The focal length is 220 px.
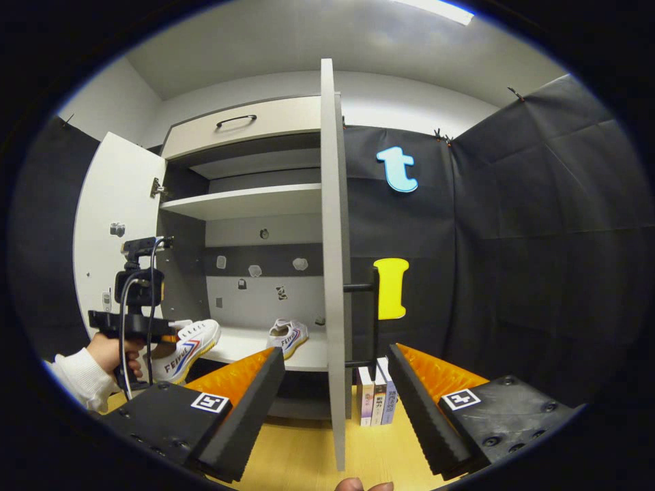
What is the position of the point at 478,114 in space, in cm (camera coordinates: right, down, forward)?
(113.6, -114.7, 107.1)

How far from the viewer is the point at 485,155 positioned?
755 millimetres

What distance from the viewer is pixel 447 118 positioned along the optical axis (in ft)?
3.51

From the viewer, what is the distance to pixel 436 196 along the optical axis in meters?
1.01

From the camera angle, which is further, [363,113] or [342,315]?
[363,113]

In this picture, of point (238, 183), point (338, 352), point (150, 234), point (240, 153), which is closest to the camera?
point (338, 352)

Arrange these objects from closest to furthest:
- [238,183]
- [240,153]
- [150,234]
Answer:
[150,234]
[240,153]
[238,183]

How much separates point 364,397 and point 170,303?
25.29 inches

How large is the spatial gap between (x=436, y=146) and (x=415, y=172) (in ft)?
0.92

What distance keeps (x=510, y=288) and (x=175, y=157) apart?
1275mm

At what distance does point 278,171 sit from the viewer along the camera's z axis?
73.1 centimetres

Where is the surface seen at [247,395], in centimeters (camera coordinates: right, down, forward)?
(-3.9, 8.0, 7.5)

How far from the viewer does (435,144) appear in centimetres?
104.7

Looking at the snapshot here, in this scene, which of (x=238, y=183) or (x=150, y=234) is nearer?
(x=150, y=234)

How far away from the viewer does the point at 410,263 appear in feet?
3.25

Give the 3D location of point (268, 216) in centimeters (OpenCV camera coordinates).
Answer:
(-20.6, -11.5, 73.7)

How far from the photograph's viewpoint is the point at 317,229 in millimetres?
724

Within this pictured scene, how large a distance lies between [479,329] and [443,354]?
0.32 meters

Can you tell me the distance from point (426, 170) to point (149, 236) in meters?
1.23

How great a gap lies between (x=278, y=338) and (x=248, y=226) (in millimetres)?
452

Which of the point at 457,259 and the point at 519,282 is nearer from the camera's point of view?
the point at 519,282

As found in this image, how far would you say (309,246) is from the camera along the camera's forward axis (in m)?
0.72

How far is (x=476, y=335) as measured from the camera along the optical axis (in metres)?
0.77
